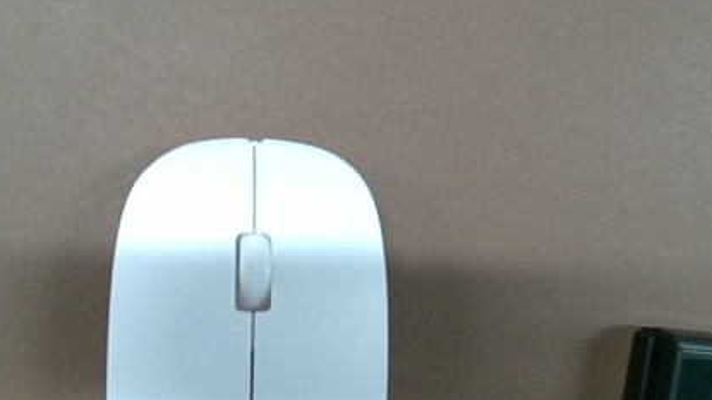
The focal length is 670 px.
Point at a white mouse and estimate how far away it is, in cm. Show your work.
Pixel: (247, 364)
Opposite edges: (107, 384), (386, 384)
Size in pixels = 386 − 107 = 279 px
Physical size ≈ 5.5 cm
Distance = focal length × physical size ÷ size in pixels = 670 × 5.5 ÷ 279 = 13.2 cm
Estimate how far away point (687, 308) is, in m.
0.170
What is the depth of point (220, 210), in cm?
13.3
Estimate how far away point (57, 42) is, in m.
0.149
